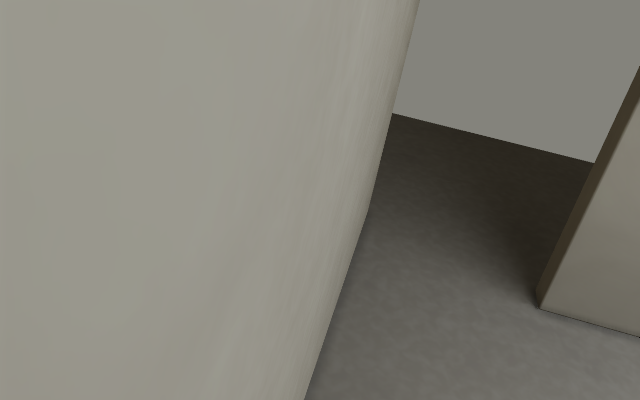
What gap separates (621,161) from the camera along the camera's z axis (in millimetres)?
1865

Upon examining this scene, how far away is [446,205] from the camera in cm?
279.3

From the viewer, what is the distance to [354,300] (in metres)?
2.073

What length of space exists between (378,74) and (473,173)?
2.104 m

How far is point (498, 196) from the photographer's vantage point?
296.7 cm

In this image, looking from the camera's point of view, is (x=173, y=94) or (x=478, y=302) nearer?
(x=173, y=94)

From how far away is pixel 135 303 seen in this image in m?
0.249

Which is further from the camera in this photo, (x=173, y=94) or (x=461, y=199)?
(x=461, y=199)

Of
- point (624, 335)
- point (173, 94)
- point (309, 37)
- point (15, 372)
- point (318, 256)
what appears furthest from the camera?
point (624, 335)

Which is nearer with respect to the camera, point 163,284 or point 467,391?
point 163,284

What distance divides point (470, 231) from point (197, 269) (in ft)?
7.946

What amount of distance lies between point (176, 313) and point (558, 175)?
335.6cm

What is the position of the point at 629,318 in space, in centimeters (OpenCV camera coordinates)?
(115.1, 44.1, 212.8)

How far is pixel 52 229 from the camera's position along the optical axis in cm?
17.2

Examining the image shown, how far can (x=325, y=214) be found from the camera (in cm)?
90.2

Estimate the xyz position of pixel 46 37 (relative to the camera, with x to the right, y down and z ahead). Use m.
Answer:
(-0.070, -0.041, 0.146)

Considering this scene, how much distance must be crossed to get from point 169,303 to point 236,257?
0.379 ft

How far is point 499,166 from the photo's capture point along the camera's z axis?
10.800ft

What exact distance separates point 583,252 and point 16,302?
2153 millimetres

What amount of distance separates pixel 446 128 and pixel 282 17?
11.228ft

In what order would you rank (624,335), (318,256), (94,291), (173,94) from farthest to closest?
(624,335), (318,256), (173,94), (94,291)

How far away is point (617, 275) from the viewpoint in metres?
2.058

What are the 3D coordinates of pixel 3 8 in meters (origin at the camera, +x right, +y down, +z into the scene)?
(-0.072, -0.043, 0.129)
